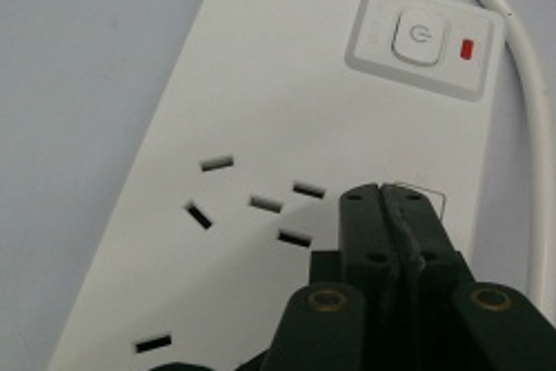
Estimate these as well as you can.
1. Along the image's horizontal, which way should someone push the red lamp seen at [468, 49] to move it toward the power strip seen at [321, 178], right or left?
Left
2. Approaching the power strip seen at [321, 178] to sweep it over to the push switch seen at [419, 41]: come at it from the right or left, in camera terms?
Left
3. If a marble started at the red lamp seen at [468, 49] and rolled straight toward the left edge of the photo, would it cross the photo's centre line?
Yes
4. Would the push switch seen at [419, 41] sit on the left once the photo is rotated through 180 degrees?
Yes
